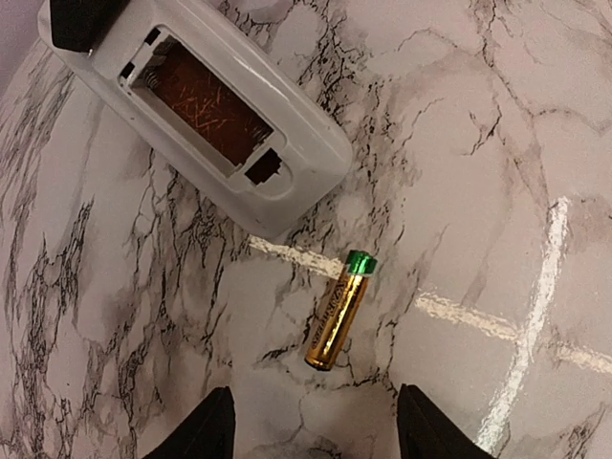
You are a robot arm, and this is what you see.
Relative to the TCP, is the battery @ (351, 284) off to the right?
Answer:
Yes
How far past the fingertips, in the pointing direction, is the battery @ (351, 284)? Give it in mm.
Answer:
28 mm
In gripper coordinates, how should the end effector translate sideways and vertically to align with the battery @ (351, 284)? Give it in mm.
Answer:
Right by 12 mm and up by 28 mm
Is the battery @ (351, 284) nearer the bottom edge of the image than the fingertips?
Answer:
No
